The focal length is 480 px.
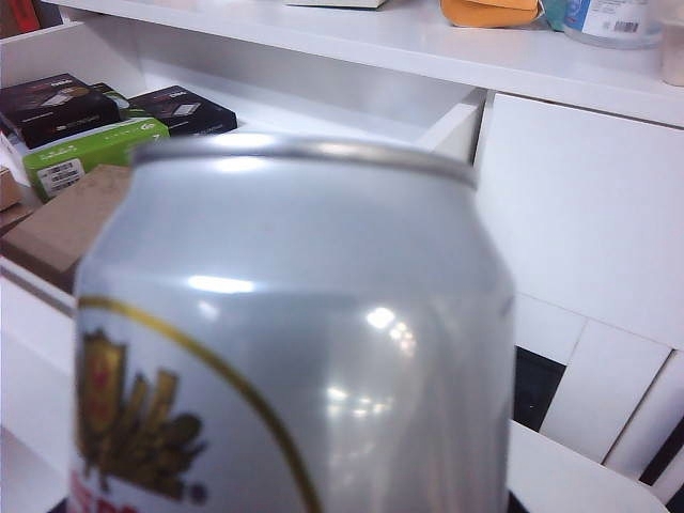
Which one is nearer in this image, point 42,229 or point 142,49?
point 42,229

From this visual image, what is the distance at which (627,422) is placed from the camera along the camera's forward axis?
19.54 inches

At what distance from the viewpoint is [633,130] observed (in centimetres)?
35.5

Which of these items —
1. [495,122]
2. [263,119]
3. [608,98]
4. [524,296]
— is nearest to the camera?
[608,98]

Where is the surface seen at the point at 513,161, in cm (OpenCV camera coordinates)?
(14.1, -7.9, 41.4)

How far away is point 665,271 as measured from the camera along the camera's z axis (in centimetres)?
39.6

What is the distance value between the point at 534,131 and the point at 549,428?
0.35 m

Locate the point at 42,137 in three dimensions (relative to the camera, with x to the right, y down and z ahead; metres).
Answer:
(-0.309, -0.119, 0.493)

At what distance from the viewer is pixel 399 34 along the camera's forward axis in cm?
45.2

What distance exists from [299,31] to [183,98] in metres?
0.22

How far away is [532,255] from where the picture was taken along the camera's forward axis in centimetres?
45.2

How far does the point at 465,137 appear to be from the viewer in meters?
0.42

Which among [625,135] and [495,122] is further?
[495,122]

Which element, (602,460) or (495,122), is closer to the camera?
(495,122)

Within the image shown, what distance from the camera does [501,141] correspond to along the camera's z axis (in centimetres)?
41.0

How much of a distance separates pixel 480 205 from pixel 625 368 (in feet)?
0.68

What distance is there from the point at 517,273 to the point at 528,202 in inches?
3.07

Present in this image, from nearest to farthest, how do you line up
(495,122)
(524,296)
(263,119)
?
(495,122) → (524,296) → (263,119)

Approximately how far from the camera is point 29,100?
21.02 inches

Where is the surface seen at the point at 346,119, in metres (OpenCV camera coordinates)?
(-0.001, -0.135, 0.482)

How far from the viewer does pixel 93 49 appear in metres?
0.66

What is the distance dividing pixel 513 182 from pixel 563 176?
41 mm

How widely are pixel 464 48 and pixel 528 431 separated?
377mm
